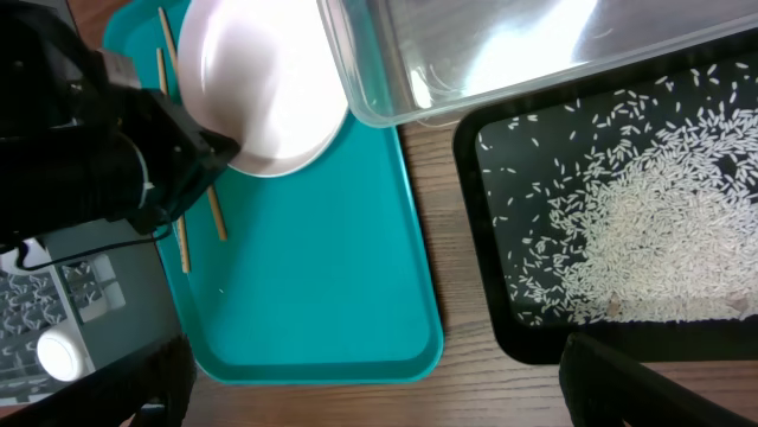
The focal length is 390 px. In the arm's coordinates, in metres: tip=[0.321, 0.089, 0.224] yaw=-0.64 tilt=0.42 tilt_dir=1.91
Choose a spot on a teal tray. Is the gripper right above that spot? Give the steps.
Teal tray: at (303, 297)
Where the gripper would land: (475, 203)
Offset right in the image ≈ -0.162 m
Offset up in the image ≈ -0.108 m
Image right, in the arm's axes = (cos(yaw), sin(yaw)) = (cos(-0.64), sin(-0.64)) = (0.802, -0.597)
Image up, in the arm's axes = (-sin(yaw), cos(yaw)) = (0.597, 0.802)
Move = offset right × image right + offset up × image up = -0.162 × (0.802, -0.597) + (-0.108) × (0.597, 0.802) = (-0.194, 0.010) m
Goal = tip + move = (0.321, 0.089) + (-0.194, 0.010) = (0.127, 0.099) m
Length of the move = √((-0.194)² + 0.010²) = 0.194 m
Lined up (within 0.02 m)? 0.194 ≥ 0.02, so no
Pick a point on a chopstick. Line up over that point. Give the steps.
Chopstick: at (217, 221)
Where the gripper would land: (475, 203)
Offset right in the image ≈ -0.262 m
Offset up in the image ≈ -0.038 m
Image right, in the arm's axes = (cos(yaw), sin(yaw)) = (cos(-0.64), sin(-0.64)) = (0.802, -0.597)
Image up, in the arm's axes = (-sin(yaw), cos(yaw)) = (0.597, 0.802)
Move = offset right × image right + offset up × image up = -0.262 × (0.802, -0.597) + (-0.038) × (0.597, 0.802) = (-0.233, 0.126) m
Goal = tip + move = (0.321, 0.089) + (-0.233, 0.126) = (0.088, 0.215) m
Length of the move = √((-0.233)² + 0.126²) = 0.265 m
Already lined up (within 0.02 m)? 0.265 ≥ 0.02, so no
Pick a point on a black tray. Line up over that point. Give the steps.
Black tray: at (714, 339)
Where the gripper would land: (475, 203)
Offset right in the image ≈ 0.163 m
Offset up in the image ≈ -0.080 m
Image right, in the arm's axes = (cos(yaw), sin(yaw)) = (cos(-0.64), sin(-0.64)) = (0.802, -0.597)
Image up, in the arm's axes = (-sin(yaw), cos(yaw)) = (0.597, 0.802)
Move = offset right × image right + offset up × image up = 0.163 × (0.802, -0.597) + (-0.080) × (0.597, 0.802) = (0.083, -0.161) m
Goal = tip + move = (0.321, 0.089) + (0.083, -0.161) = (0.404, -0.072) m
Length of the move = √(0.083² + (-0.161)²) = 0.181 m
Already lined up (within 0.02 m)? 0.181 ≥ 0.02, so no
